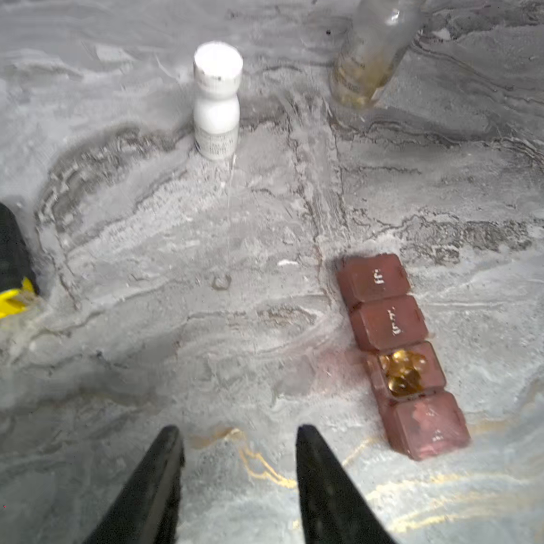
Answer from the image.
(1) Taking the white bottle @ x=216, y=103 as the fixed target, in which direction, right or left, must the containers @ x=400, y=353 travel within the frame?
Solution: Left
(2) Determine whether the containers @ x=400, y=353 is down or up from the white bottle @ x=216, y=103 in the image.
Solution: Down
(3) Hey, can you tell me if the white bottle @ x=216, y=103 is narrower than 6.5 centimeters? (Y/N)
Solution: Y
